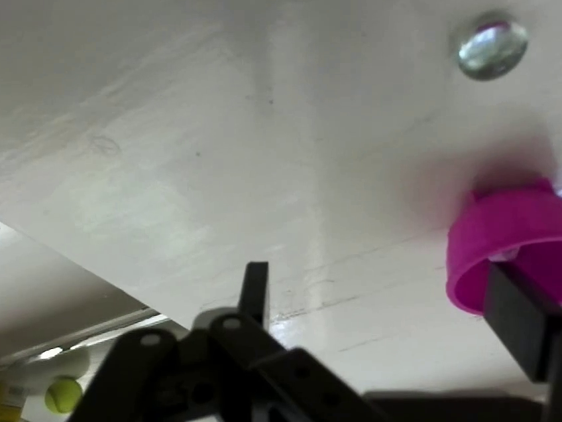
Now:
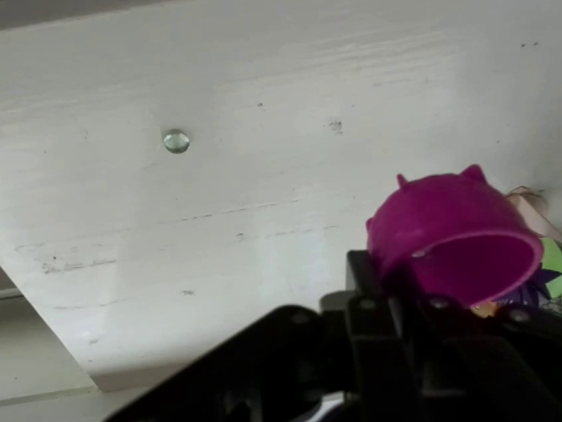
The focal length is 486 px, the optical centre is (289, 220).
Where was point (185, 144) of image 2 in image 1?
[516, 48]
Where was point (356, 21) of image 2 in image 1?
out of view
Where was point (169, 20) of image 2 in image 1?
out of view
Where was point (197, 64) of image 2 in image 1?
out of view
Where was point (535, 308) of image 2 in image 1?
on the gripper
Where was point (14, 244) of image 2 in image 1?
[197, 302]
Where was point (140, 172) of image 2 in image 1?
[397, 144]
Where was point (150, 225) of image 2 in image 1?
[420, 235]
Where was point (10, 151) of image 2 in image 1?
[138, 169]
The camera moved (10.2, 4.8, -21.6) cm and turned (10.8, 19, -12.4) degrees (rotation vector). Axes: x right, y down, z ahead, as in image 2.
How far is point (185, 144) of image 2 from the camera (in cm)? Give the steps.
Same point in image 1: (516, 48)
Lens distortion: small
Corrected for the turn = (516, 48) rotated by (-10.8, -19, 12.4) degrees = (354, 186)
Parallax in x = 354 - 185 = 169 px
Pixels from centre = 354 - 289 = 65 px
Depth = (focal length · move right - pixels from centre · move ahead) / parallax = (486 · 10.2 - 65 · (-21.6)) / 169 = (4957.2 - (-1404)) / 169 = 6361.2 / 169 = 37.6 cm
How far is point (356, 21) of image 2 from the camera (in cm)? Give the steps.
Same point in image 1: out of view, so can't triangulate
Estimated depth ≈ 32.7 cm
